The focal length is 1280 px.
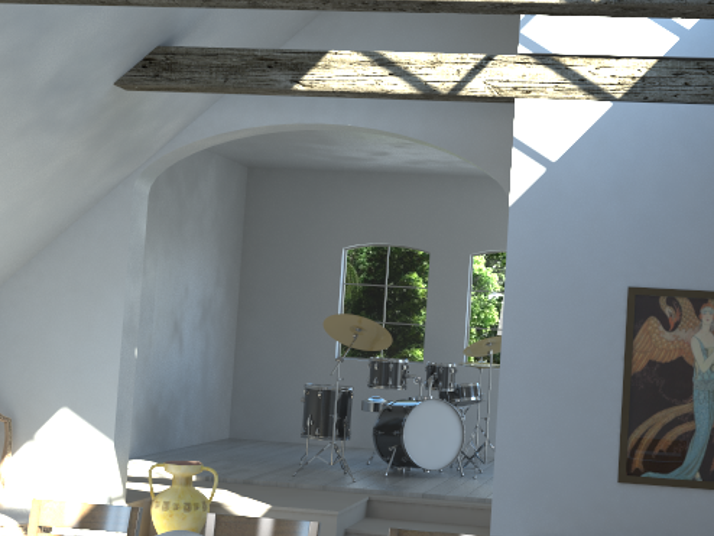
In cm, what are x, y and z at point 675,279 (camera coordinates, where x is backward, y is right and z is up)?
(-672, 170, -6)

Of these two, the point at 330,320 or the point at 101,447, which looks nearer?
the point at 101,447

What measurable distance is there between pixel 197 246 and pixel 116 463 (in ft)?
14.1

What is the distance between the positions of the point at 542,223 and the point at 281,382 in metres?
7.39

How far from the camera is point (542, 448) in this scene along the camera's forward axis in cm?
684

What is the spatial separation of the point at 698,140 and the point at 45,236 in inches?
175

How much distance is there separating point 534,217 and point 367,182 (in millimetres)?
6974

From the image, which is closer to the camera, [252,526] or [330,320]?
[252,526]

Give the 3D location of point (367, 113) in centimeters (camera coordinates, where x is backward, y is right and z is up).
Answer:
(-851, 8, 102)

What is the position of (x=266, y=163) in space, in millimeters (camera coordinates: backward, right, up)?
(-13729, -944, 1101)

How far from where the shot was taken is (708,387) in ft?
21.8

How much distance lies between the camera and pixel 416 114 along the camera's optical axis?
8.43 m

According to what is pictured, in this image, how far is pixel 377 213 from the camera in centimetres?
1377

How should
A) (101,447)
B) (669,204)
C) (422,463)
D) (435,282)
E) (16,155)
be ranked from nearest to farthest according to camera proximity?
(669,204) < (16,155) < (101,447) < (422,463) < (435,282)

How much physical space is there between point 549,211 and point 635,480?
4.96ft

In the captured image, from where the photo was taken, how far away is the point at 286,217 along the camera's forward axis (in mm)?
14024

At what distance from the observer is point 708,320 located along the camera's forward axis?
6664 mm

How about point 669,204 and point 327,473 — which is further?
point 327,473

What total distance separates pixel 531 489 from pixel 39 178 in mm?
3542

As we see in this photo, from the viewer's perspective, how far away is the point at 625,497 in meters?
6.72

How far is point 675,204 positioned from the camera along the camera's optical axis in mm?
6744

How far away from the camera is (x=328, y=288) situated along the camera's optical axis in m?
13.9

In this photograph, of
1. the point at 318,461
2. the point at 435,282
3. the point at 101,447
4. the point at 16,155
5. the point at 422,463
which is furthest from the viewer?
the point at 435,282
